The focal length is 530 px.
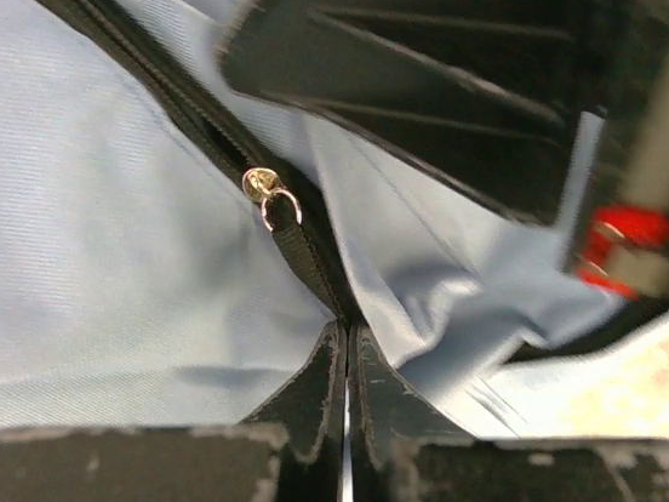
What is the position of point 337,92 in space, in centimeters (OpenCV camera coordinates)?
(0.1, -3.1, 10.4)

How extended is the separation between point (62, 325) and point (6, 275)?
0.062ft

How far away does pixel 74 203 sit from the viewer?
143 mm

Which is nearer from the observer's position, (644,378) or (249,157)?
(249,157)

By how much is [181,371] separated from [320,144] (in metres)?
0.08

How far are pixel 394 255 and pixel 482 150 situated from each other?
8.4 centimetres

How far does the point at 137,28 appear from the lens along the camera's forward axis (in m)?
0.14

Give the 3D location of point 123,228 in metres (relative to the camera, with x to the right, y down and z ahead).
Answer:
(-0.059, -0.006, 0.148)

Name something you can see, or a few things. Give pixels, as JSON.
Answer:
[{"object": "metal zipper ring", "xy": [268, 195]}]

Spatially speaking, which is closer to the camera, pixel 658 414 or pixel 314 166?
pixel 314 166

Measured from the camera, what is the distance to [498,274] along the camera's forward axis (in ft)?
0.61

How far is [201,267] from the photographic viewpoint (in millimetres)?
159

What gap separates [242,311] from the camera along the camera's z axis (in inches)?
6.52

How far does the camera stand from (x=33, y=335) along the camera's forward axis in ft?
0.47

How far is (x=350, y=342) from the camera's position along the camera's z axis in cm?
12.6

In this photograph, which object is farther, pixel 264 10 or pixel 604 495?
pixel 264 10

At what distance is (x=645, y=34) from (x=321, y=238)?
122 millimetres

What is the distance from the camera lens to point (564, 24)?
0.07 metres
